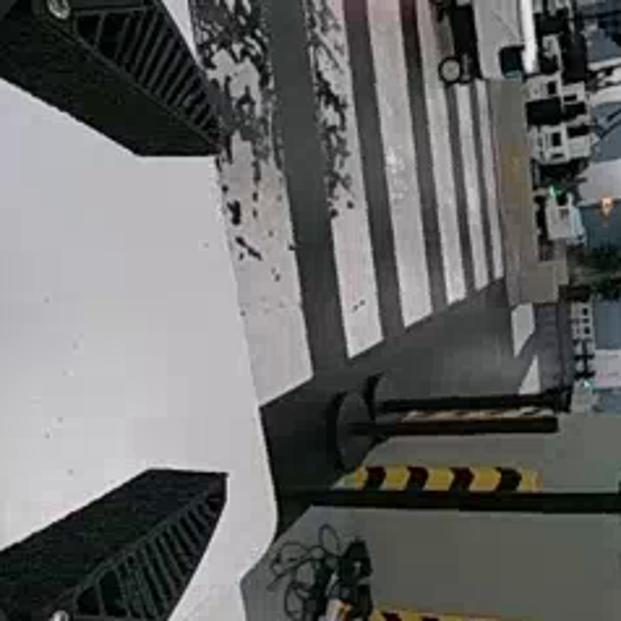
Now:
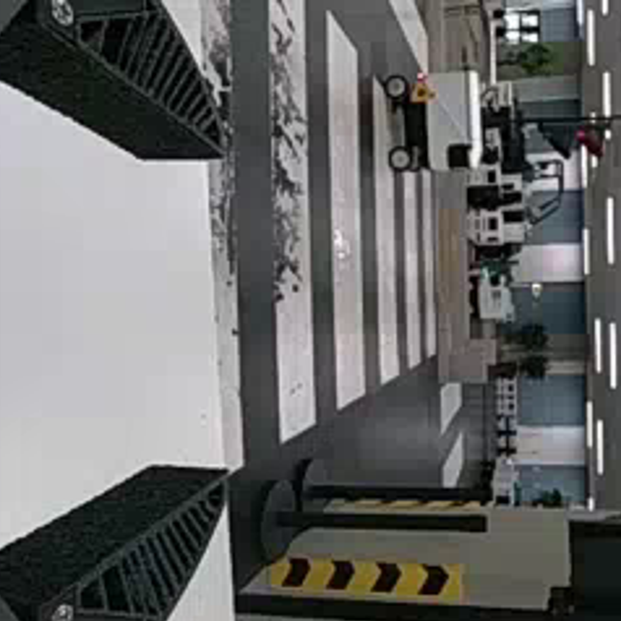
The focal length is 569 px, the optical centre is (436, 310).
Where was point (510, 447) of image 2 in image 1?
[588, 371]
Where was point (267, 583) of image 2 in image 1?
[349, 485]
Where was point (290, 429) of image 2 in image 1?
[357, 345]
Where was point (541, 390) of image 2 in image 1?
[618, 312]
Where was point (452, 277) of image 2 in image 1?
[516, 199]
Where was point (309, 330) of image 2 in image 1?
[368, 248]
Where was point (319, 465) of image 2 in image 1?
[389, 380]
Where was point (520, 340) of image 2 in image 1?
[593, 263]
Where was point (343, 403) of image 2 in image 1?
[409, 321]
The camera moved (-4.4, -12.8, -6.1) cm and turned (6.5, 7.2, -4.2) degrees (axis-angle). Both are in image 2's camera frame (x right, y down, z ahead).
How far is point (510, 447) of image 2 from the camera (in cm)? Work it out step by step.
Match in image 1: (588, 371)
Lens distortion: small
Without the rotation = (588, 371) rotated by (-6.5, -7.2, 4.2) degrees = (509, 443)
Disparity in y = 443 - 447 = -4 px, too small to triangulate
Depth by eye ~ 1380.8 cm
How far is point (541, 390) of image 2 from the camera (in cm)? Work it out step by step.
Match in image 1: (618, 312)
Lens distortion: small
Without the rotation = (618, 312) rotated by (-6.5, -7.2, 4.2) degrees = (540, 386)
Disparity in y = 386 - 390 = -4 px, too small to triangulate
Depth by eye ~ 1400.7 cm
